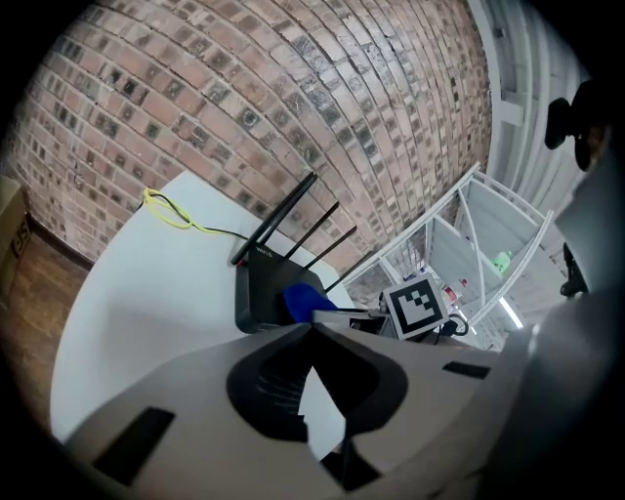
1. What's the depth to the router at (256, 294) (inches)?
8.4 inches
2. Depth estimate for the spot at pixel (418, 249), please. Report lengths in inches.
45.5 inches
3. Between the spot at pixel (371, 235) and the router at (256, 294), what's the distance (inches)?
28.7 inches
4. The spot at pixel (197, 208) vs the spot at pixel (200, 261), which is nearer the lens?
the spot at pixel (200, 261)
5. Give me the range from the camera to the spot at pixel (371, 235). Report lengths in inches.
31.1 inches
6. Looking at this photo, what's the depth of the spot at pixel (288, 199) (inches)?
8.5 inches
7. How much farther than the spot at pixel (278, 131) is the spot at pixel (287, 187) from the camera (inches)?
4.8 inches
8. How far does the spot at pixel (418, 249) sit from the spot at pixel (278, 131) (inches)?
54.2 inches
